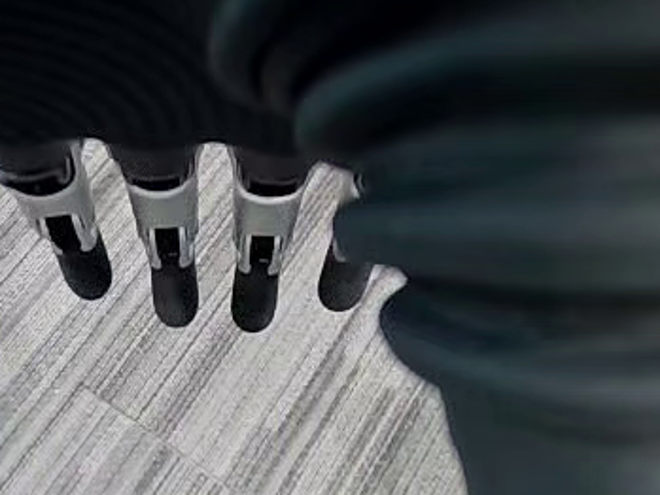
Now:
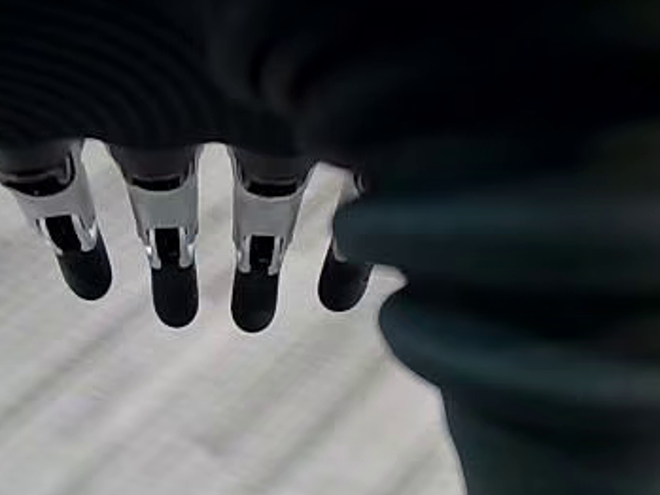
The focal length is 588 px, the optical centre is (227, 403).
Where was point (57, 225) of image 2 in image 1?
on the gripper
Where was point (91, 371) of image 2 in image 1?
out of view
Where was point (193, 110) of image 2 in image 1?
on the gripper
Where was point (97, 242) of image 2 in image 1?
on the gripper
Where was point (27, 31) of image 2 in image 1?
on the gripper
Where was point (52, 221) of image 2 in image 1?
on the gripper
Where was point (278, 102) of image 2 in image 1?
on the gripper
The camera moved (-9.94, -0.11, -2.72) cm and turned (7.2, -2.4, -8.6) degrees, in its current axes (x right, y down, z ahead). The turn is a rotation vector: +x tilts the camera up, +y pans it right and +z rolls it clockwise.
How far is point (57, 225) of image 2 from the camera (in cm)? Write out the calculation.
Match in image 1: it moves with the camera, so can't triangulate
Depth by eye ≈ 15.8 cm
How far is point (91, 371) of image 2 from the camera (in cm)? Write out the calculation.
Match in image 1: out of view, so can't triangulate
Depth by eye ≈ 60.9 cm
